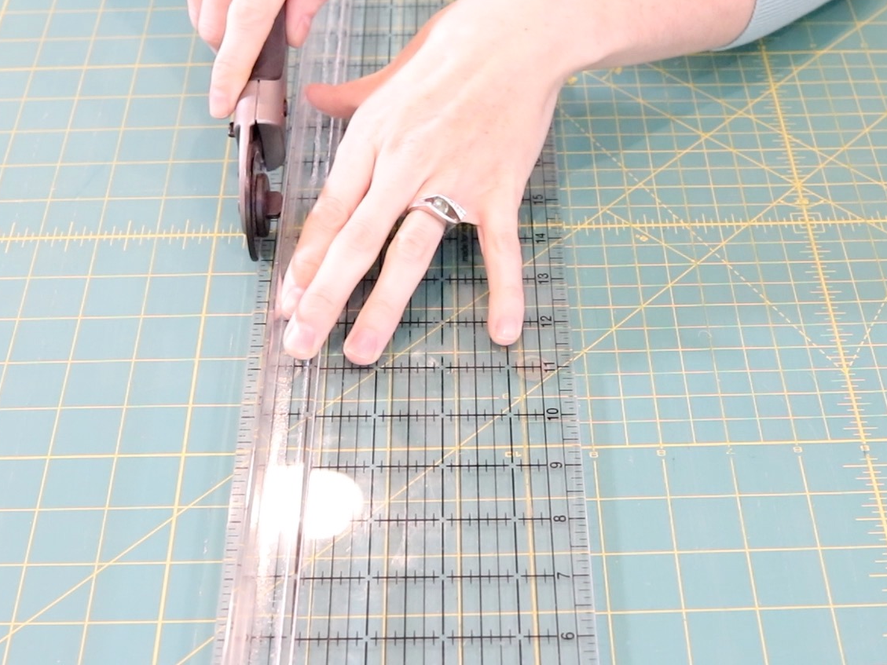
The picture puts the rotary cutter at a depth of 62.5 cm.
